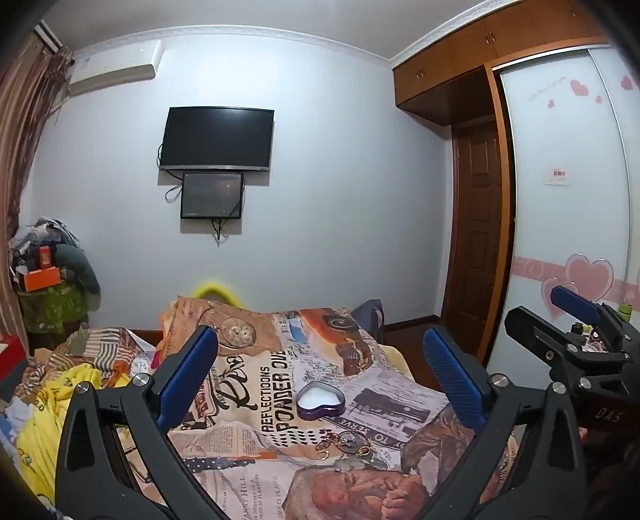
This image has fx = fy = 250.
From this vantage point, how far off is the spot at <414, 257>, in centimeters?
213.4 cm
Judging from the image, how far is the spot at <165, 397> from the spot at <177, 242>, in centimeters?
162.8 cm
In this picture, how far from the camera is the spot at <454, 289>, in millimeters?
2117 mm
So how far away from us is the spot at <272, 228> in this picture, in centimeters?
163.7 cm
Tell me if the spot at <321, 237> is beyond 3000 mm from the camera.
no
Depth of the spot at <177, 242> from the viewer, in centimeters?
141.8 cm
